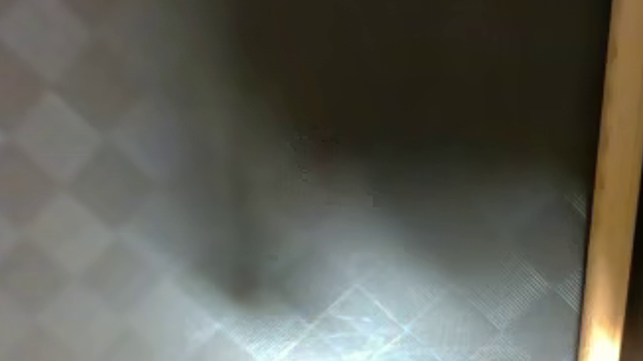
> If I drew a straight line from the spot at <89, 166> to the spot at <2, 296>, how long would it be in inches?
approximately 1.3 in
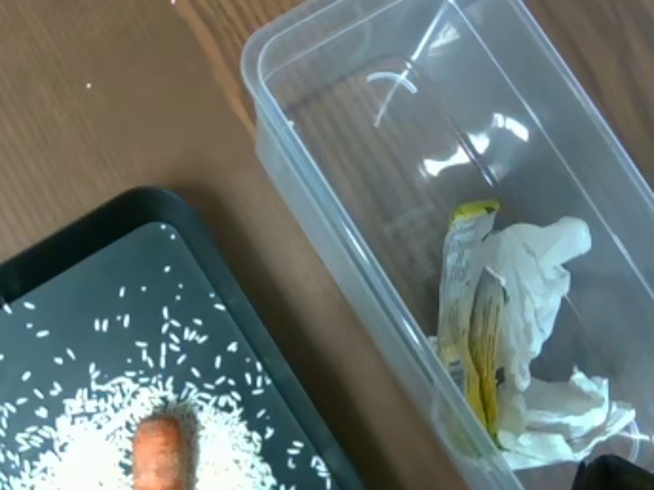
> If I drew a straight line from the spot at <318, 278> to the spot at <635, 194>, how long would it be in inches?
approximately 6.5 in
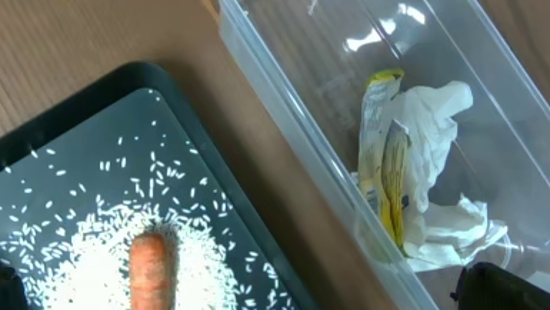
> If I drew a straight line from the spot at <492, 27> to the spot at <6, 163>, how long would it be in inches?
approximately 13.1 in
